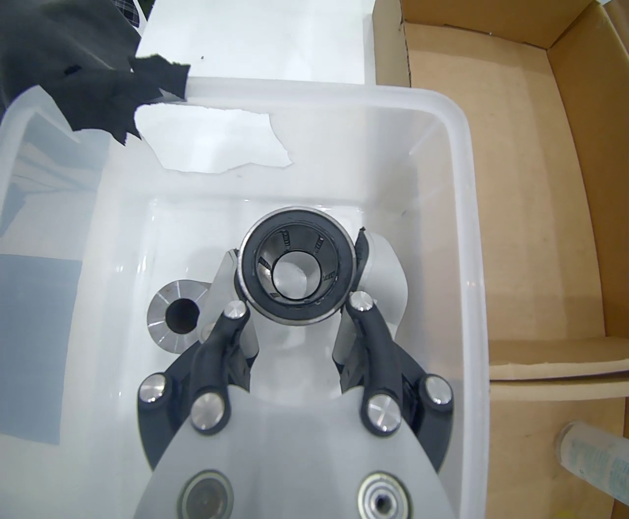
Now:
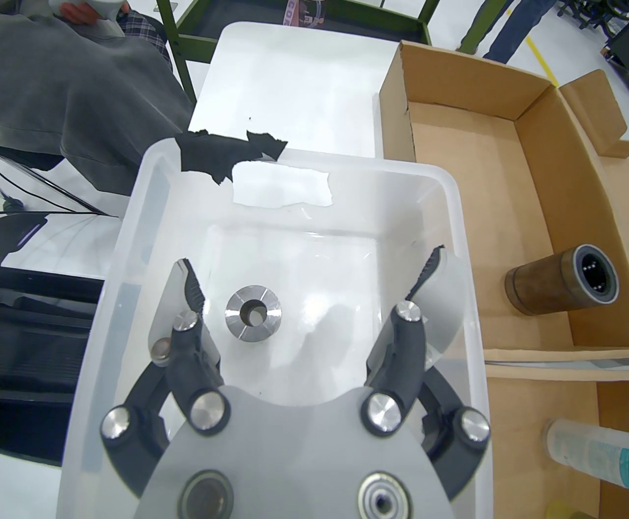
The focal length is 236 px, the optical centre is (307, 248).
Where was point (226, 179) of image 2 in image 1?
[129, 135]
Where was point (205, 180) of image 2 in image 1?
[111, 140]
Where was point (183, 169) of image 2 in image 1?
[73, 128]
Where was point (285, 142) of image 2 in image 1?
[186, 67]
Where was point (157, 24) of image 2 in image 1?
out of view
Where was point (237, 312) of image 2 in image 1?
[161, 317]
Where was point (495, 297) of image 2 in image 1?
[514, 278]
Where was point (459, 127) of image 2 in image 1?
[477, 55]
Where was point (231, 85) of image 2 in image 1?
[180, 19]
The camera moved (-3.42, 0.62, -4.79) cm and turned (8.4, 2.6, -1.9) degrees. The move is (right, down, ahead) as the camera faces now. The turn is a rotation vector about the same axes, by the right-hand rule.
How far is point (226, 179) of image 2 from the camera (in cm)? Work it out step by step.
Match in image 1: (129, 135)
Lens distortion: small
With the camera's turn undone = (129, 135) rotated by (-8.4, -2.6, 1.9) degrees = (126, 166)
Shift in x = 126 − 226 = -100 px
Pixels from centre = 126 − 307 = -181 px
Depth = (focal length × move right − pixels from centre × move ahead) ÷ shift = (236 × (-3.42) − (-181) × (-4.79)) ÷ (-100) = (-807.12 − 866.99) ÷ (-100) = -1674.11 ÷ (-100) = 16.7 cm
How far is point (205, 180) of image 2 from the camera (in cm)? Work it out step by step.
Match in image 1: (111, 140)
Lens distortion: too large to triangulate
Estimated depth ≈ 17.1 cm
